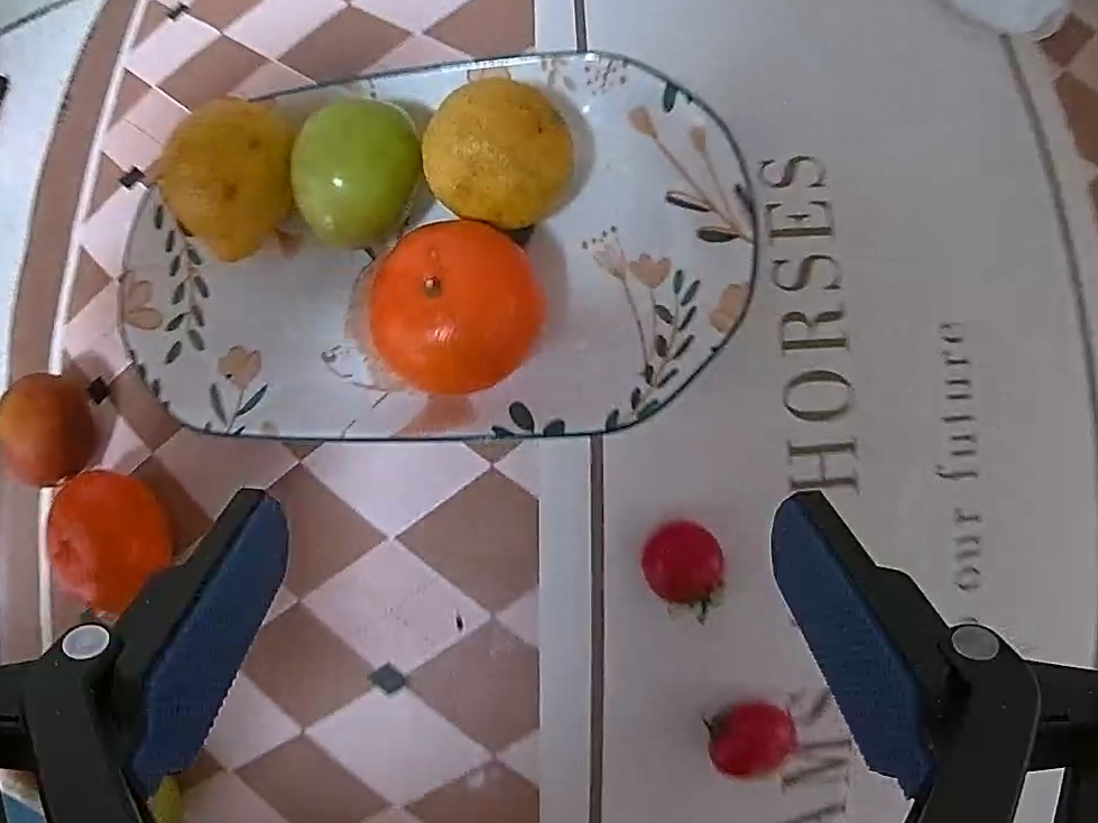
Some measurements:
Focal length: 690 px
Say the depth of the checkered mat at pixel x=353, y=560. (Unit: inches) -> 10.4 inches.
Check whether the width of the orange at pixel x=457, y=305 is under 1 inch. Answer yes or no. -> No.
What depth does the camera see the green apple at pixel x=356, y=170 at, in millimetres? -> 252 millimetres.
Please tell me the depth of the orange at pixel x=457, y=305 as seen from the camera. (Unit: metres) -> 0.229 metres.
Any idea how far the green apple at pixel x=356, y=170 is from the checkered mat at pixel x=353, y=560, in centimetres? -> 15.6 centimetres.
